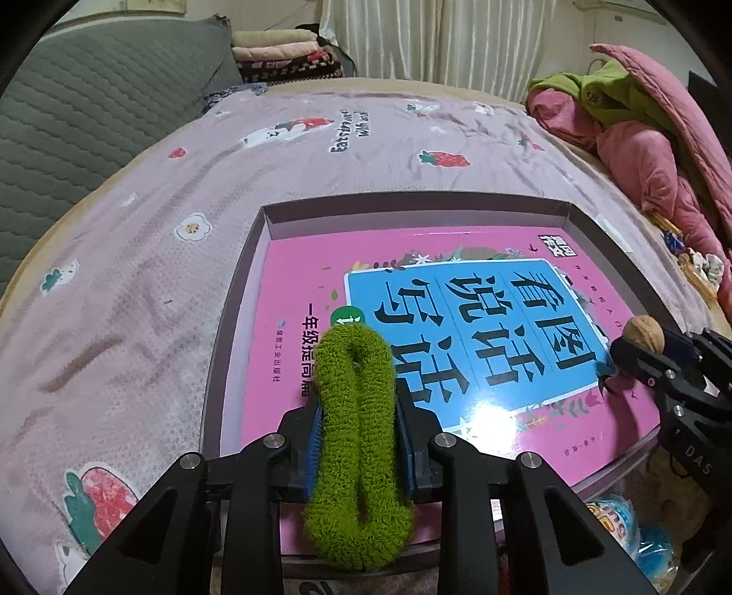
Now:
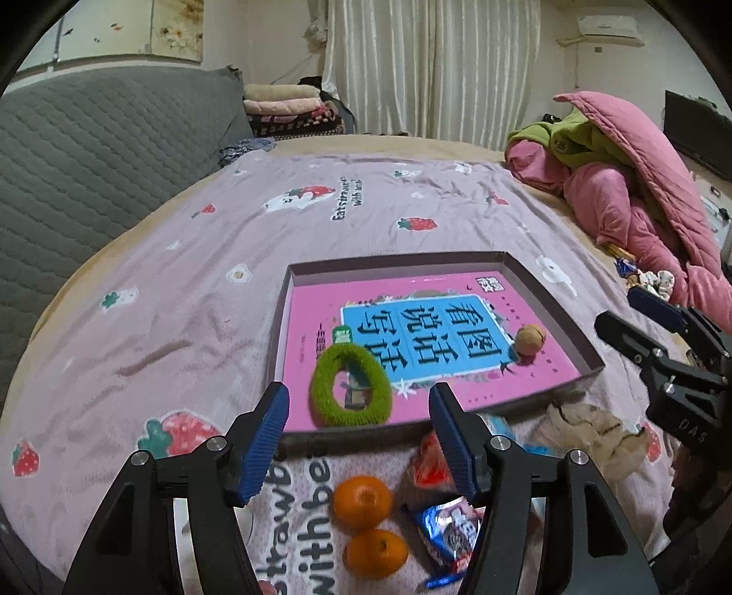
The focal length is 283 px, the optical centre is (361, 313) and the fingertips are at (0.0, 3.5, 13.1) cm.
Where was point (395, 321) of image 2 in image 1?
[439, 299]
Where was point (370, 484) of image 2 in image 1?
out of view
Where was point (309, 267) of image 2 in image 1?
[296, 207]
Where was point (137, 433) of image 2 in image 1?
[63, 485]
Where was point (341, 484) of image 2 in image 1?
out of view
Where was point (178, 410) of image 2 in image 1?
[96, 462]
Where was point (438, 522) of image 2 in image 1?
out of view
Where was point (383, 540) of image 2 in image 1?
out of view
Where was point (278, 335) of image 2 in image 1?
[234, 326]
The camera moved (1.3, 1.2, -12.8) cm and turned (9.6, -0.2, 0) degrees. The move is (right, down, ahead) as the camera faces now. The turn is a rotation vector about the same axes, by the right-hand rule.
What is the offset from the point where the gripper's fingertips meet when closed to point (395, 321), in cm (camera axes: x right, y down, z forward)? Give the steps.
Same point in image 1: (439, 299)
Lens distortion: small
With the camera's turn undone = (439, 299) rotated by (-9.6, 0.2, 0) degrees = (441, 347)
Parallax in x = 441 - 395 = 46 px
Pixels from centre = 441 - 361 = 80 px
Depth = (focal length · move right - pixels from centre · move ahead) / parallax = (283 · 1.3 - 80 · (-12.8)) / 46 = (367.9 - (-1024)) / 46 = 1391.9 / 46 = 30.3 cm
Right of the camera = (x - centre x) · depth / focal length = (395 - 361) · 30.3 / 283 = 3.6 cm
Down from the camera = (y - centre y) · depth / focal length = (321 - 313) · 30.3 / 283 = 0.9 cm
From the fingertips = (right, down, depth) - fingertips = (3.6, 0.9, 30.3) - (0.0, 3.5, 13.1) = (3.6, -2.6, 17.2) cm
Would the fingertips close on that exact spot? no
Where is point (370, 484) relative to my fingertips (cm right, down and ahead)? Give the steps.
Same point in image 1: out of view, so can't triangulate
Estimated depth ≈ 16.0 cm
Right of the camera ≈ 0.6 cm
Down from the camera ≈ 11.1 cm
From the fingertips = (right, down, depth) - fingertips = (0.6, 11.1, 16.0) - (0.0, 3.5, 13.1) = (0.6, 7.6, 2.9) cm
Would the fingertips close on that exact spot? no
